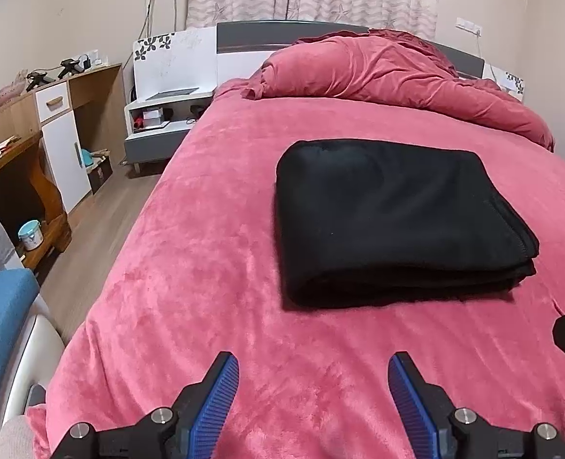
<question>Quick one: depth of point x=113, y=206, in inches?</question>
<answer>54.3</answer>
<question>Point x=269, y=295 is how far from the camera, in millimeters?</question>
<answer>280</answer>
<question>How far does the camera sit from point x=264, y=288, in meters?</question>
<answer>0.288</answer>
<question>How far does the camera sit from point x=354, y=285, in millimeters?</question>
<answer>247</answer>
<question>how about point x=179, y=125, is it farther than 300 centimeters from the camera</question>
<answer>No.</answer>
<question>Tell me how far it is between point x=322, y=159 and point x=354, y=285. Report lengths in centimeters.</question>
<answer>17.9</answer>
